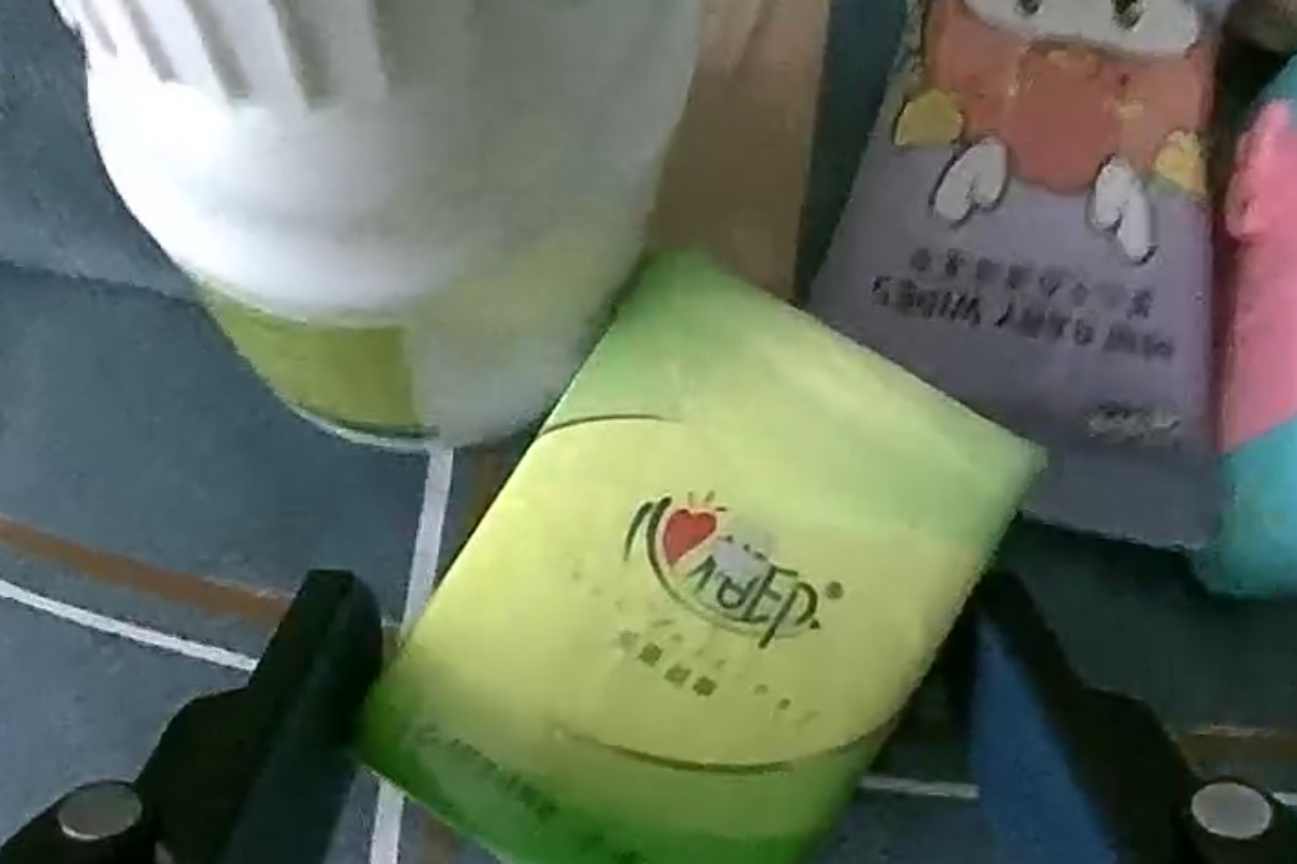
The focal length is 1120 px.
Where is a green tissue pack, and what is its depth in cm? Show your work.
Pixel: (733, 547)
Edge pixels: (503, 490), (887, 727)
Span in pixels = √((887 - 503)² + (727 - 490)²) = 451 px
True span ≈ 4.5 cm
Distance from the camera = focal length · true span / span in pixels = 1120 · 4.5 / 451 = 11.2 cm
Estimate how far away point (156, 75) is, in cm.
6.7
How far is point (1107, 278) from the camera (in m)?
0.133
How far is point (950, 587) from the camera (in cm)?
10.5
